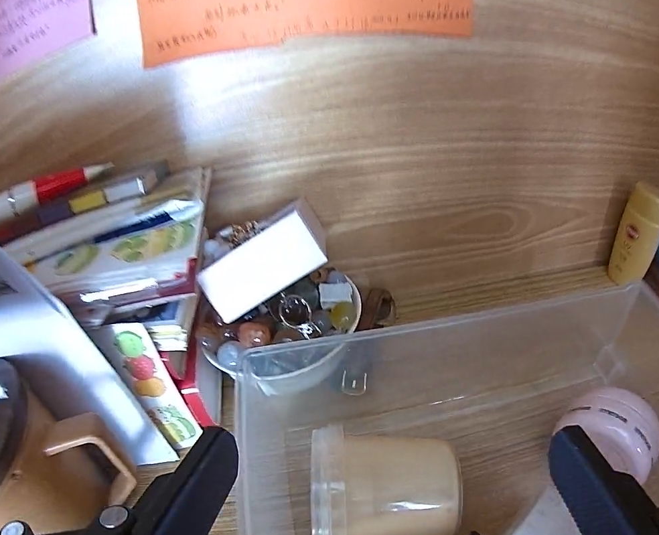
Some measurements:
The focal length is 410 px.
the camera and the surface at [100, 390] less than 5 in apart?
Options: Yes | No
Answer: No
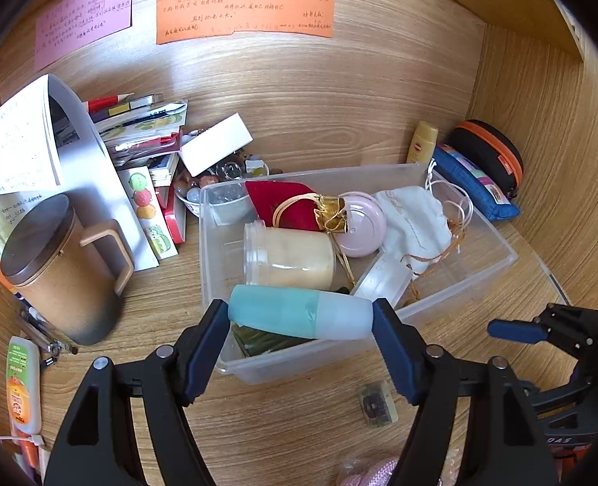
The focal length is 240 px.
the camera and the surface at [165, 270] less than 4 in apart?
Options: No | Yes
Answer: No
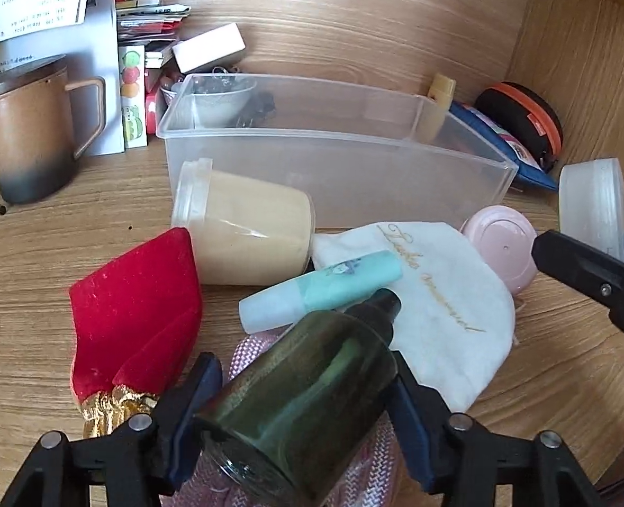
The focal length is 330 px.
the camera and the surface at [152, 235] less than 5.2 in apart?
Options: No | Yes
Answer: No
